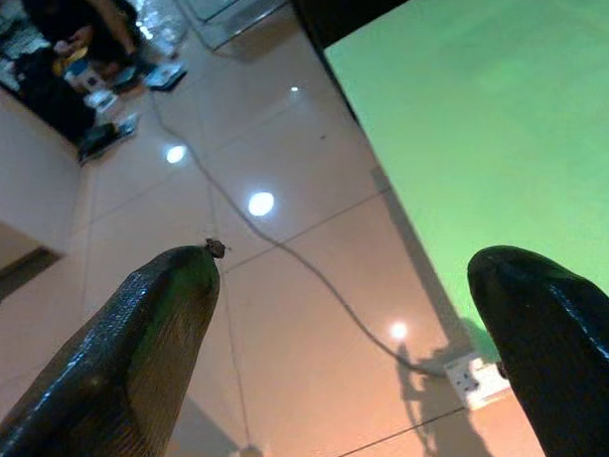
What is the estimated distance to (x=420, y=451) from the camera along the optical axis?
2.377 feet

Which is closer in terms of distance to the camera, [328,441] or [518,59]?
[518,59]

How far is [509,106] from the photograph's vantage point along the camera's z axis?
0.362m

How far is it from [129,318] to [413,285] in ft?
2.775

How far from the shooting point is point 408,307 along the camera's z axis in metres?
0.847

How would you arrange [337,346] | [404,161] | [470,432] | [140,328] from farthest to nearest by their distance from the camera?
1. [337,346]
2. [470,432]
3. [404,161]
4. [140,328]

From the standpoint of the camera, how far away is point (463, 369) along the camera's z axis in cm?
74.0

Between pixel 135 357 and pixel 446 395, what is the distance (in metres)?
0.794

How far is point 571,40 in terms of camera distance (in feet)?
1.221

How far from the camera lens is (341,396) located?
823 millimetres

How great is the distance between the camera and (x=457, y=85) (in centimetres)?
40.4

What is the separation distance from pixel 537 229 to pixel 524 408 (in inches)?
9.64

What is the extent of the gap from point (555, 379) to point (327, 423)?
0.822 meters

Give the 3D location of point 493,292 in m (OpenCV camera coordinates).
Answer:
(0.042, 0.014, 0.090)

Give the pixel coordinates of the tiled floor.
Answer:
(289, 315)

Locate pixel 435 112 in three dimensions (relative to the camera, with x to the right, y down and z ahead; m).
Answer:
(0.128, -0.114, 0.397)

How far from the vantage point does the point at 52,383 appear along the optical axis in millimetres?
58

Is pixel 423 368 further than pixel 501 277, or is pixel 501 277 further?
pixel 423 368
